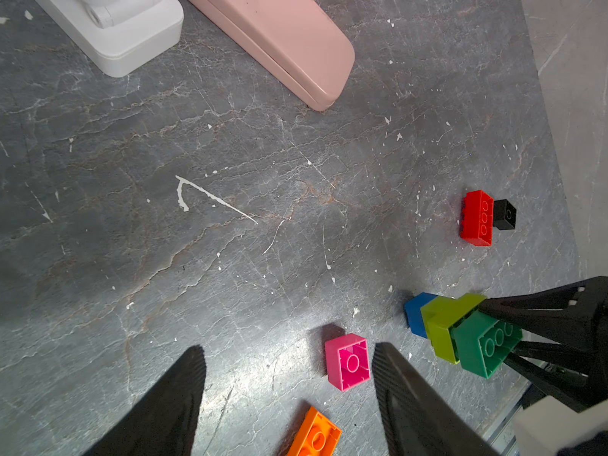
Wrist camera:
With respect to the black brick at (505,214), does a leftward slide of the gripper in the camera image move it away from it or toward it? away from it
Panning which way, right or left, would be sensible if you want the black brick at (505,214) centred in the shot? right
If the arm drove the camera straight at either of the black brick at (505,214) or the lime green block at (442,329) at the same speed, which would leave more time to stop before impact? the black brick
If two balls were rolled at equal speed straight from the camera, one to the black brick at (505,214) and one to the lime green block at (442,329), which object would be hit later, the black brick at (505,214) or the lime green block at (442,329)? the black brick
